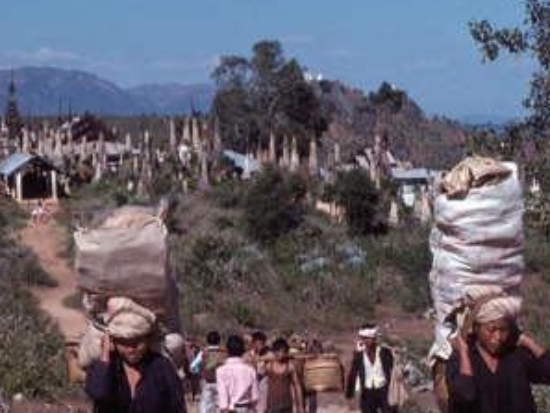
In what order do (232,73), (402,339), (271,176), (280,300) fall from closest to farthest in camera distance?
(402,339) < (280,300) < (271,176) < (232,73)

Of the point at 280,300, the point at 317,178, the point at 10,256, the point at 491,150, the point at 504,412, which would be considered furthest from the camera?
the point at 317,178

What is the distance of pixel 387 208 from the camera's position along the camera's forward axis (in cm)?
4290

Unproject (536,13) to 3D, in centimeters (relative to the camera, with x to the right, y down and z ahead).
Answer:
(288, -213, 1462)

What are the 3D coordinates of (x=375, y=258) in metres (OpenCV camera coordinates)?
(2.60, 1.35, 33.91)

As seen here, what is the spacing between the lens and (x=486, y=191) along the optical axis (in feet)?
26.3

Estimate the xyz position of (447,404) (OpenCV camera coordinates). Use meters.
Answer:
(0.80, 0.92, 6.07)

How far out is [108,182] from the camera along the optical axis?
4638cm

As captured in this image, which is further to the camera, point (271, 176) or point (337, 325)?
point (271, 176)

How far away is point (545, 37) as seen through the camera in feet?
48.0

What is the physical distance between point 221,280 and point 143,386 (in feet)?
76.9

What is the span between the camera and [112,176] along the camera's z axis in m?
47.8

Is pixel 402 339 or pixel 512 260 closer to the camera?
pixel 512 260

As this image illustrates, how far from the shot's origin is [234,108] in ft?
192

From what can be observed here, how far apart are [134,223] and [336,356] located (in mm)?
7027

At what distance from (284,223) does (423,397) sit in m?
19.8

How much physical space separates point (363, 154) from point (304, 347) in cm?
4924

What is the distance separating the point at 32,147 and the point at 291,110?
13.3 m

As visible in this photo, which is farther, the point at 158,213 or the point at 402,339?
the point at 402,339

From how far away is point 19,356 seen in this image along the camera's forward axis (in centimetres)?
1460

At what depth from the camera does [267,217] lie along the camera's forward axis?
3708 cm

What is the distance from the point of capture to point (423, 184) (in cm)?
5488

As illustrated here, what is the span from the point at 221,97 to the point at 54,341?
4205cm
